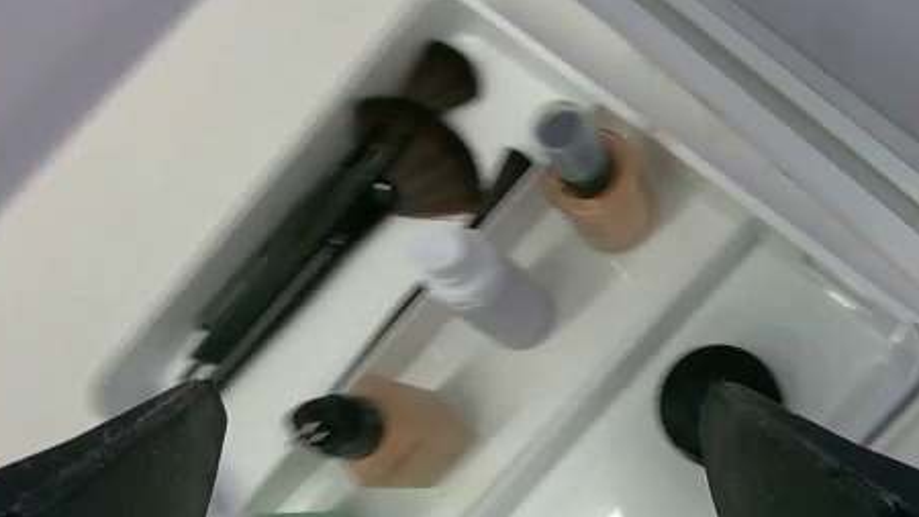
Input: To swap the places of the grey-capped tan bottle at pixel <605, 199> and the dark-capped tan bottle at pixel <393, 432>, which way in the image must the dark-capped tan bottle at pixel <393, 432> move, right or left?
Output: right
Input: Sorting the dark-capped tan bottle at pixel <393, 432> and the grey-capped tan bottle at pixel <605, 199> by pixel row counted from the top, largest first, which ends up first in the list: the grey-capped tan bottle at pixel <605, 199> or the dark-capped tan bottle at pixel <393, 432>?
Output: the dark-capped tan bottle
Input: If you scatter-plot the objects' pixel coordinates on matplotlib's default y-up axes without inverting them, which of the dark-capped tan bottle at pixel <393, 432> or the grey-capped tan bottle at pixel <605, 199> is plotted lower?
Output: the grey-capped tan bottle
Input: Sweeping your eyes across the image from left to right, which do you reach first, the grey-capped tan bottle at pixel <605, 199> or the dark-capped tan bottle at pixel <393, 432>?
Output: the dark-capped tan bottle
